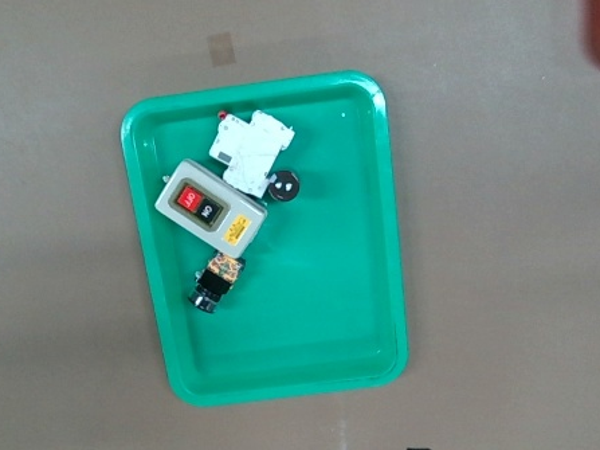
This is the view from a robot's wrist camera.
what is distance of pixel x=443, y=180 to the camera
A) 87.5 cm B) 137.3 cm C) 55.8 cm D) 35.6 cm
C) 55.8 cm
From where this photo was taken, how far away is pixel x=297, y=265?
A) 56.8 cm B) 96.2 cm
A) 56.8 cm
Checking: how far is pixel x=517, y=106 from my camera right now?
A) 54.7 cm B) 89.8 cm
A) 54.7 cm
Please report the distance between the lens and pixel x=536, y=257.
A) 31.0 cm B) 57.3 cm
B) 57.3 cm
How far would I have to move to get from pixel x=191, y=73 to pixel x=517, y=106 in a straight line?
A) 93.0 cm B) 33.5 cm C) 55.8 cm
B) 33.5 cm
